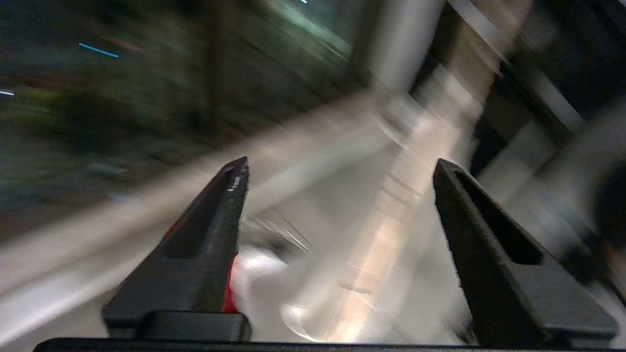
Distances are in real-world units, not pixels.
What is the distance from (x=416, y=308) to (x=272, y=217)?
23.87 inches

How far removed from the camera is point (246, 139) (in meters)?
1.014

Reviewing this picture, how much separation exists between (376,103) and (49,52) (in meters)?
1.166

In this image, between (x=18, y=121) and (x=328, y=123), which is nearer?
(x=18, y=121)

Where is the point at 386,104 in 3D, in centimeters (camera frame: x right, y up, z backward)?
(34.6, 35.2, -146.6)

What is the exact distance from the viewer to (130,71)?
674 millimetres

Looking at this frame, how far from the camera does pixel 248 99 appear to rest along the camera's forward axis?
0.936m

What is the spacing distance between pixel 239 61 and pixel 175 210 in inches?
17.15

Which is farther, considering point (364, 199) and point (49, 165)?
point (364, 199)

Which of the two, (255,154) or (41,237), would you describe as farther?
(255,154)

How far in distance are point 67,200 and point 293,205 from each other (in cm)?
74.9

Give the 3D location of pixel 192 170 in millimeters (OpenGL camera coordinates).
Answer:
(-349, 28, -924)

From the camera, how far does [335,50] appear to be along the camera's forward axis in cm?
108.6

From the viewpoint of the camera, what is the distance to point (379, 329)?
98.6cm

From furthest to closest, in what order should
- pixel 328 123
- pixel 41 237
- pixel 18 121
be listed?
pixel 328 123
pixel 41 237
pixel 18 121

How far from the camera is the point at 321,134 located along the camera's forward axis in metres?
1.201

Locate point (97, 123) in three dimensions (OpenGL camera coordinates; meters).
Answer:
(-0.471, 0.125, -0.690)

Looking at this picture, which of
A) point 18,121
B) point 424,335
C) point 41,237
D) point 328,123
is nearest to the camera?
point 18,121

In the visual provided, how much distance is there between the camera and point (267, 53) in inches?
35.67

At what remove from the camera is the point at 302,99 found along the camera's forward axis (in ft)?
3.601

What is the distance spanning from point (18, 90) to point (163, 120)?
28.2 centimetres

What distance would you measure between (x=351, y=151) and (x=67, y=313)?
1.150 metres

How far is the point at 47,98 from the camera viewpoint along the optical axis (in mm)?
596
